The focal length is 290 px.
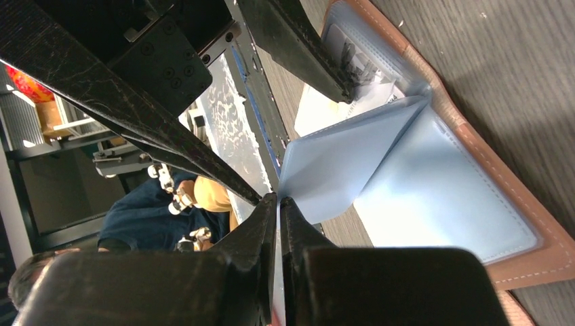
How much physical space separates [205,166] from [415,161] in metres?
0.093

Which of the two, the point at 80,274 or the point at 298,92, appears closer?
the point at 80,274

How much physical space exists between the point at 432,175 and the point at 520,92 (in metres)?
0.043

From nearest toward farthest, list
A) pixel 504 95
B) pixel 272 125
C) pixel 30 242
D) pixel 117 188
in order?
pixel 504 95 → pixel 272 125 → pixel 30 242 → pixel 117 188

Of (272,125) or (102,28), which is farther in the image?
(272,125)

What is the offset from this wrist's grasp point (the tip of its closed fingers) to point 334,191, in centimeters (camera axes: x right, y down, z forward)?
(3.0, -0.5, 0.6)

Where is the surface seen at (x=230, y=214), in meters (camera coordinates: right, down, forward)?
(-0.193, 0.172, 1.052)

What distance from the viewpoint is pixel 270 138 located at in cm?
33.8

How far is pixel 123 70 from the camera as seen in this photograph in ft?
0.453

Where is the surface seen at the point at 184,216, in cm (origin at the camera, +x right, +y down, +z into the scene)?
(-37.2, 18.6, 109.9)

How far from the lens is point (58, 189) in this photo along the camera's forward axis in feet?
11.362

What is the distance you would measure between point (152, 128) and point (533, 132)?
13.7 centimetres

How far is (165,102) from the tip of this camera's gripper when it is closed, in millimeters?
85

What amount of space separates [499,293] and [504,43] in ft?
0.320

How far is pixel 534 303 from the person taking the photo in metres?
0.111

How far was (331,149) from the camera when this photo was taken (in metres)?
0.117

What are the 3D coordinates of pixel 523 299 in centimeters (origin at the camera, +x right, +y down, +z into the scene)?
(9.4, 5.2, 11.5)

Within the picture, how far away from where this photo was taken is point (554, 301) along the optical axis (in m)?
0.105

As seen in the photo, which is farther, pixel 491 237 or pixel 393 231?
pixel 393 231

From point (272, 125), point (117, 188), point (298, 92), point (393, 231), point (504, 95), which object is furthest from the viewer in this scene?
point (117, 188)

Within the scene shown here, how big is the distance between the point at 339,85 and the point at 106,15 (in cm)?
10.4

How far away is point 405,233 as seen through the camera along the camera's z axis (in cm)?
15.1

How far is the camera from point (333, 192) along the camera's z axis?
0.510 feet

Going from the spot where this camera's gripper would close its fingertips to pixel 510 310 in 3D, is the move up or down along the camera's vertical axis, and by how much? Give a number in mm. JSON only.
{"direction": "down", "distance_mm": 40}

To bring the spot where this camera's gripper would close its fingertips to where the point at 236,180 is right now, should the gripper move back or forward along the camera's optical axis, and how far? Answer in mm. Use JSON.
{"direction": "back", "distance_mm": 18}

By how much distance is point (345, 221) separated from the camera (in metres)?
0.235

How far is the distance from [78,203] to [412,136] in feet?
14.134
